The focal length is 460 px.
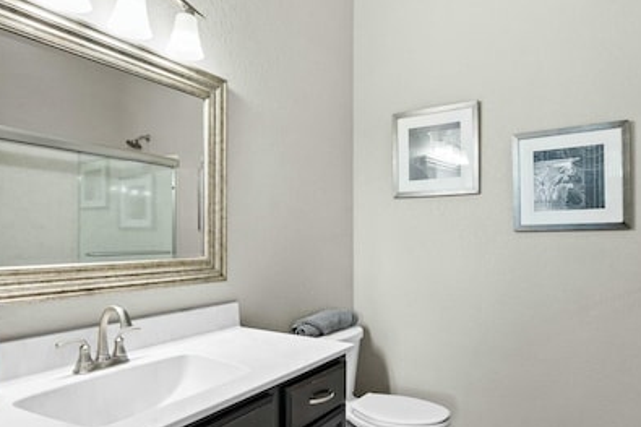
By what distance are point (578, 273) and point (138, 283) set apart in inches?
70.8

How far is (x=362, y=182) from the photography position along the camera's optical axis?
8.65 ft

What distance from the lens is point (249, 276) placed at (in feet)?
6.30

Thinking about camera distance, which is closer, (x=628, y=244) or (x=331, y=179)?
(x=628, y=244)

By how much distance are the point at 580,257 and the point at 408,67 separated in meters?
1.28

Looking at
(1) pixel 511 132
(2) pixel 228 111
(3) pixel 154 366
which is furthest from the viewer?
(1) pixel 511 132

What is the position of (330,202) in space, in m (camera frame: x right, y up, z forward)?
(0.05, 0.05, 2.45)

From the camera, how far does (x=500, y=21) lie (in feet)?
7.39

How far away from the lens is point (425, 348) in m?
2.36

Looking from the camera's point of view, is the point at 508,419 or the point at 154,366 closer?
the point at 154,366

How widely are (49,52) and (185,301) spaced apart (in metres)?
0.87

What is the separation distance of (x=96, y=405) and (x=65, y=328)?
0.82ft

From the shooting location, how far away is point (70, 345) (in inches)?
49.3

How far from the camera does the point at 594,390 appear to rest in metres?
1.95

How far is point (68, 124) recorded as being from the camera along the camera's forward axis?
135 cm

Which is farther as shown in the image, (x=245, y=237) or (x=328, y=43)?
(x=328, y=43)

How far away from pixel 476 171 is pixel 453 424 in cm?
127

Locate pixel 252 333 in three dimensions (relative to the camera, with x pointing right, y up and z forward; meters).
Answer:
(-0.25, -0.44, 1.66)

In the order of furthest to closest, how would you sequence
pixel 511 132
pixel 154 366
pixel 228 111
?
1. pixel 511 132
2. pixel 228 111
3. pixel 154 366

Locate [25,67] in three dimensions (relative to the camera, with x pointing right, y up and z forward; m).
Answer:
(-0.78, 0.38, 1.26)

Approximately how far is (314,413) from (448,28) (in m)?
1.98

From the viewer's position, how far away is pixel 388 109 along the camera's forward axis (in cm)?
258

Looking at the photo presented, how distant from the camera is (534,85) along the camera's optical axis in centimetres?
215
